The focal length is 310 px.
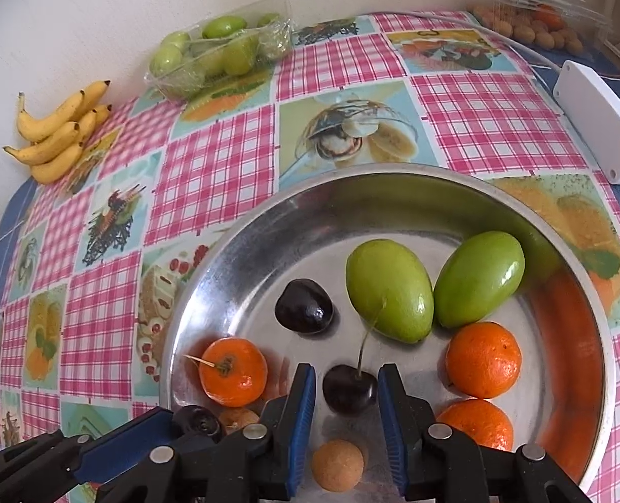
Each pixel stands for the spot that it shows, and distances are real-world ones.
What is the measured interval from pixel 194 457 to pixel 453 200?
6.61 inches

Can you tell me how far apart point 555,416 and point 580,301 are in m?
0.061

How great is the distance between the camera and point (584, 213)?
0.152 meters

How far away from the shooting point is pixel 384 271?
0.459 feet

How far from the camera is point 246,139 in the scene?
0.263 metres

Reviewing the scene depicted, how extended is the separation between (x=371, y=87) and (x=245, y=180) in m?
0.139

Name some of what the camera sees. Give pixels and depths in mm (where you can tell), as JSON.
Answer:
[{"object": "white power box", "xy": [600, 121]}, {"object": "small tan fruit", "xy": [337, 465], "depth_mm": 117}, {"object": "loose cherry", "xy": [304, 308], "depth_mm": 158}]

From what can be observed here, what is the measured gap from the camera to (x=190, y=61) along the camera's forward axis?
28.7 cm

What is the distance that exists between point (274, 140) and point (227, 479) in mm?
244

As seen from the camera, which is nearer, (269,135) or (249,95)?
(269,135)

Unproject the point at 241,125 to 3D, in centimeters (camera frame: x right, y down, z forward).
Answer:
(-6.6, -12.0, 27.4)

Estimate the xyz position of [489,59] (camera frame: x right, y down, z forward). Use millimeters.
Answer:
(176, -208, 239)

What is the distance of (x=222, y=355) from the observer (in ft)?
0.485

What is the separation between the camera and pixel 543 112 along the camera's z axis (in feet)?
0.647

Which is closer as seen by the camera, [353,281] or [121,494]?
[121,494]

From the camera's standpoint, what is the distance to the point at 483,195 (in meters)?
0.146

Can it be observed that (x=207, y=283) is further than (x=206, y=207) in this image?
No

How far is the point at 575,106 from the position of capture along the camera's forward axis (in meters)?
0.176
